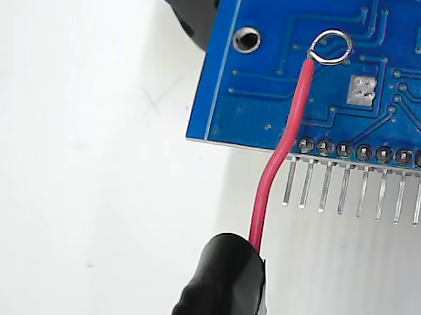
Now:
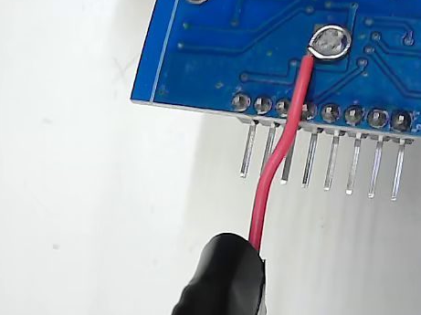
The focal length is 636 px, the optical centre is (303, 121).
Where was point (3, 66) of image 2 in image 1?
[34, 93]
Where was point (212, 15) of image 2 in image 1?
[259, 64]
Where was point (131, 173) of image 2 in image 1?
[164, 198]
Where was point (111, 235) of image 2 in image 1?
[145, 253]
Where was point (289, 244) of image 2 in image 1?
[312, 262]
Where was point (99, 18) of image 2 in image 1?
[131, 52]
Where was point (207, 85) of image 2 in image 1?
[257, 126]
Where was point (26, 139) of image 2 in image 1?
[59, 163]
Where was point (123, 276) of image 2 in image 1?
[157, 291]
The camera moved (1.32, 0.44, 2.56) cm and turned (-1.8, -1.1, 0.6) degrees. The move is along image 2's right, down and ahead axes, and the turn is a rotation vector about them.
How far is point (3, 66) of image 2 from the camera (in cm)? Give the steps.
Same point in image 1: (34, 93)
Lens distortion: too large to triangulate
Estimated depth ~ 26.9 cm
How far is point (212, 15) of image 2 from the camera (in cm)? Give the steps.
Same point in image 1: (259, 64)
Lens distortion: small
Corrected for the turn = (259, 64) rotated by (1.8, 1.1, -0.6) degrees = (270, 44)
Disparity in x = 270 - 212 = 58 px
Pixels from centre = 270 - 303 = -33 px
Depth = (focal length * move right - pixels from centre * move ahead) / disparity = (636 * 1.32 - (-33) * 2.56) / 58 = (839.52 - (-84.48)) / 58 = 924 / 58 = 15.9 cm
